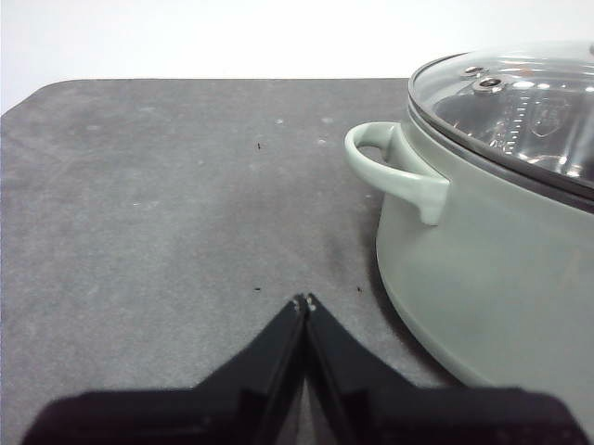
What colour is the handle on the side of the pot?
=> The handle is a pale green.
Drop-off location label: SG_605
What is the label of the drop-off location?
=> The drop-off location label is SG_605.
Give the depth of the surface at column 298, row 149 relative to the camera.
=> 49.6 centimeters.
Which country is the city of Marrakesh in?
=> Morocco
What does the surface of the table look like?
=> It has a mottled look with fine specks and a few small dark marks.
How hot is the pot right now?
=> I can't tell the pot's temperature from a photo.
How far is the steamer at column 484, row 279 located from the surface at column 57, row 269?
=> 29.5 centimeters.
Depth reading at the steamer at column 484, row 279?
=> 18.9 centimeters.
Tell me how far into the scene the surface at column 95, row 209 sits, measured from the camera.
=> 38.4 centimeters.
